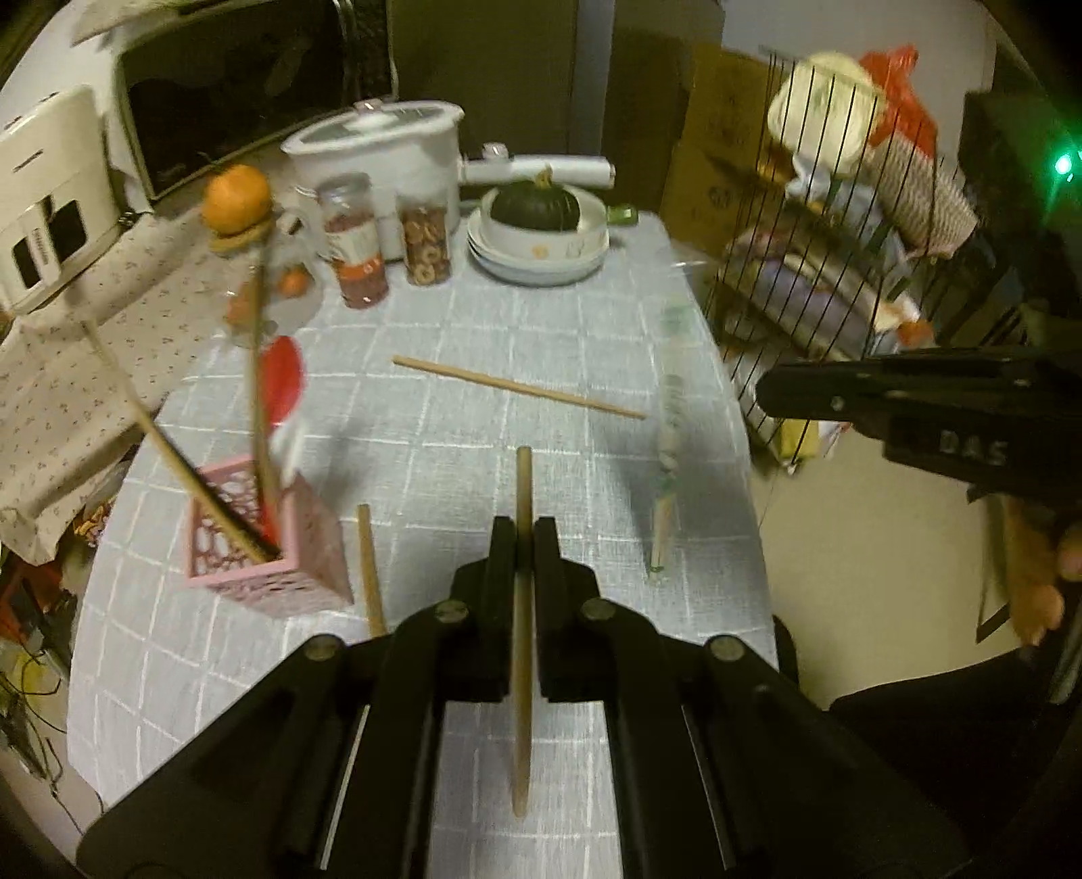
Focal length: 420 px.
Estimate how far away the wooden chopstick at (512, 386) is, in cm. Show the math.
Physical size ≈ 24.0 cm
Edges: (392, 358), (645, 417)
Size in the image = √((645 − 392)² + (417 − 358)²) = 260 px
Depth = focal length × physical size / size in the image = 420 × 24.0 / 260 = 38.8 cm
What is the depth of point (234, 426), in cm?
33.1
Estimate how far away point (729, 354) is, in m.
0.622
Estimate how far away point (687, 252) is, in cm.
103.8
